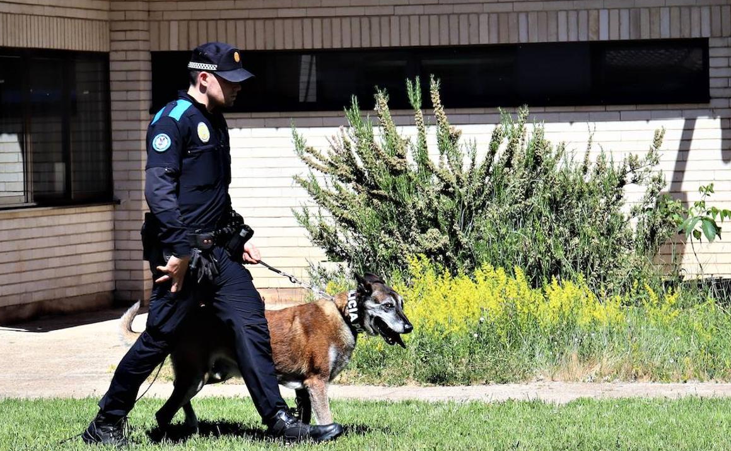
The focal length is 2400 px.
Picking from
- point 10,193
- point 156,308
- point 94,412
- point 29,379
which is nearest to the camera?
point 156,308

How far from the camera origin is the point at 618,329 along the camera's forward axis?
18412 mm

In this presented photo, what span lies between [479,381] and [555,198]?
196 inches

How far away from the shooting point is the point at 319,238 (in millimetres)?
22905

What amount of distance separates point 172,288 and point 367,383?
5529 mm

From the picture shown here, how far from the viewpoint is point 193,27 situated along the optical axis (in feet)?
89.7

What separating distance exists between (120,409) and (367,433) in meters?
1.47

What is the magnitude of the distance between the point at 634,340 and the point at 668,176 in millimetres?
8349

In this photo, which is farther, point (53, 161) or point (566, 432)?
point (53, 161)

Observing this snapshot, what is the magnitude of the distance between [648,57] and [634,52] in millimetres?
169

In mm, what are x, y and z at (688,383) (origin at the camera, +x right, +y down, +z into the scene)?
(2311, 1128, 17210)

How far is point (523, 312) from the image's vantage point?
18.7 m

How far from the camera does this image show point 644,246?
2279cm

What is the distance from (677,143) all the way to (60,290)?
6.96 meters

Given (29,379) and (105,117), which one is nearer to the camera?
(29,379)

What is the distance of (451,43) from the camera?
1049 inches

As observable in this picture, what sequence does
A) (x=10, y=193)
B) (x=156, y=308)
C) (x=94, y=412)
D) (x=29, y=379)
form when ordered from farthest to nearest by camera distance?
(x=10, y=193)
(x=29, y=379)
(x=94, y=412)
(x=156, y=308)

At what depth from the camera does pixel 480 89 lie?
26.7 m

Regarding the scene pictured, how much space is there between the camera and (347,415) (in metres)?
14.7

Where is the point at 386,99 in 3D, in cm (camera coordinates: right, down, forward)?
(20, -121, 2313)

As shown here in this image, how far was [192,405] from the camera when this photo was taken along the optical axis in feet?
51.8

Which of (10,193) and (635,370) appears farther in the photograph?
(10,193)

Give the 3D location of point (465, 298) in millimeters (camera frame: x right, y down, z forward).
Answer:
(789, 571, 18924)
